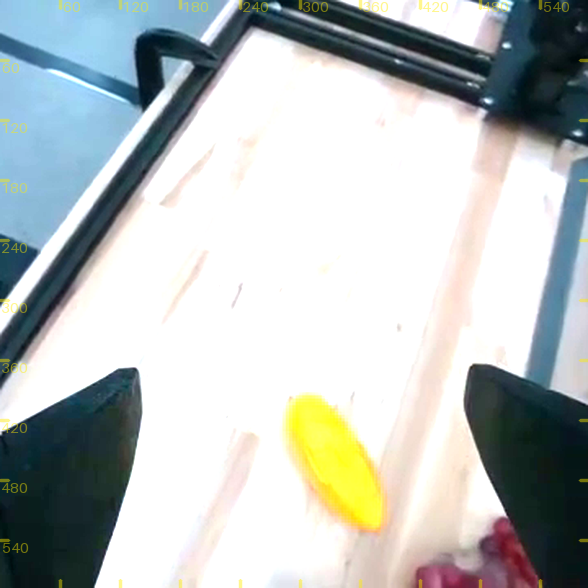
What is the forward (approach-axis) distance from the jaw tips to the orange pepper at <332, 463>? roughly 9.5 inches
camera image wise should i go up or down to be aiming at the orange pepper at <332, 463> down
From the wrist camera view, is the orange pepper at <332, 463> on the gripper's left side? nope
